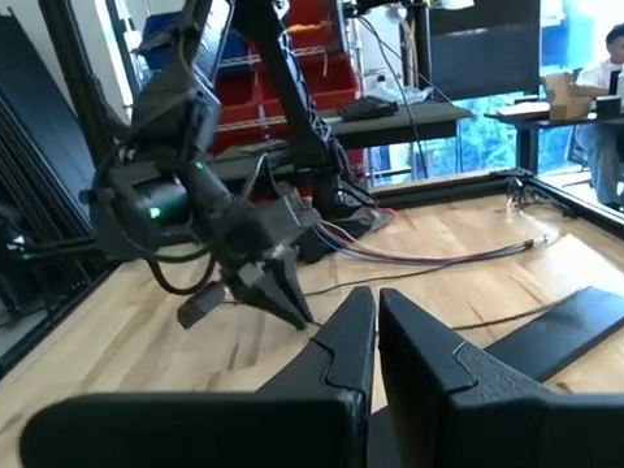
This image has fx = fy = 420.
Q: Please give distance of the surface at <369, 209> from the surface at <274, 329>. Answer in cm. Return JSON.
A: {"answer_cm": 34.0}
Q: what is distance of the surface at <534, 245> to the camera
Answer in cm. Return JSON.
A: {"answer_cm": 53.4}
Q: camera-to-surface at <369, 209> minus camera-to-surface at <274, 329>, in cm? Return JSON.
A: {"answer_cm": 27.4}
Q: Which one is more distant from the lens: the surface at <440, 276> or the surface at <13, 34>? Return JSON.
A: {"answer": "surface at <13, 34>"}
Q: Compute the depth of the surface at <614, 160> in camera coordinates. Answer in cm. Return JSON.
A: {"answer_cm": 265.9}
